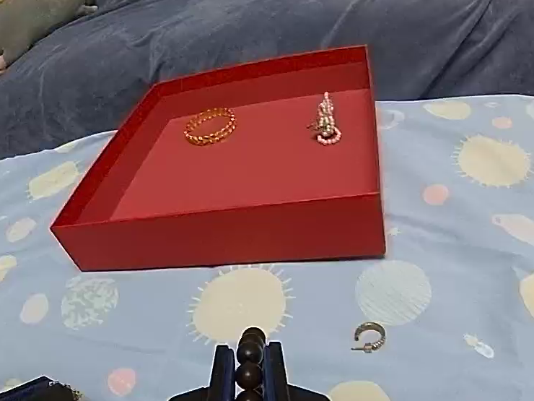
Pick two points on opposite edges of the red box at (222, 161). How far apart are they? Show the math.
Actual size ~ 25.2 cm
Endpoints: (87, 172), (378, 150)
Apparent size = sqrt((378 - 87)**2 + (172 - 150)**2) = 292 px
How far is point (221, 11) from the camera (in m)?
0.832
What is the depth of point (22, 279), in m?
0.361
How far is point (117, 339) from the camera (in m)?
0.284
